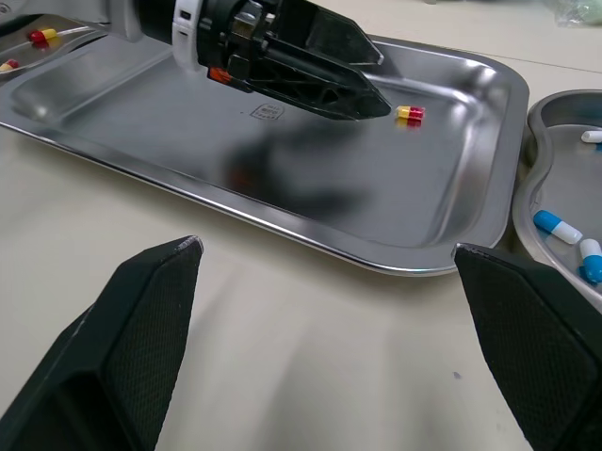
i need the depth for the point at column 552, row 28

Roughly 357 millimeters from the viewpoint.

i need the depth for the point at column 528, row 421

Roughly 71 millimeters from the viewpoint.

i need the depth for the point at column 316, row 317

Roughly 149 millimeters from the viewpoint.

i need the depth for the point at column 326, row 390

Roughly 130 millimeters from the viewpoint.

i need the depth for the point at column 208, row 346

Roughly 141 millimeters from the viewpoint.

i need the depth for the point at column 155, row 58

Roughly 307 millimeters from the viewpoint.

